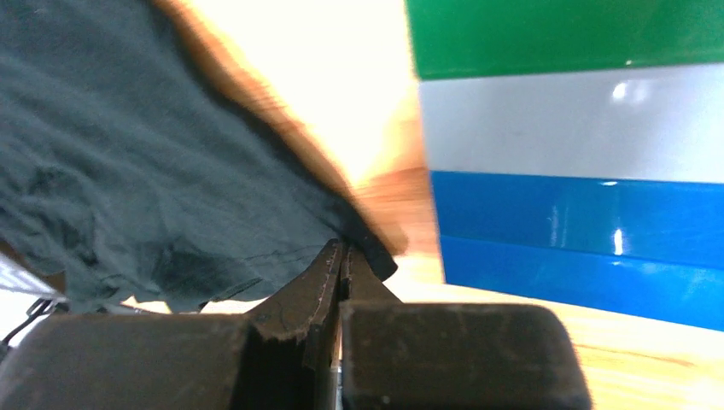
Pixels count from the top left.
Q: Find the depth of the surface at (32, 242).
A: ~0.293 m
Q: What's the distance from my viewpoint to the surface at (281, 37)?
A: ~0.101 m
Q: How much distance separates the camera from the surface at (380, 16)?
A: ~0.087 m
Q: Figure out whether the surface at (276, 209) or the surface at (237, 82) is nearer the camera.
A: the surface at (237, 82)
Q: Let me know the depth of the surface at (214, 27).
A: ~0.107 m
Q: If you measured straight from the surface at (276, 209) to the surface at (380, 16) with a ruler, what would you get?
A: ~0.090 m
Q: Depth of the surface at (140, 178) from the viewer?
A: ~0.175 m
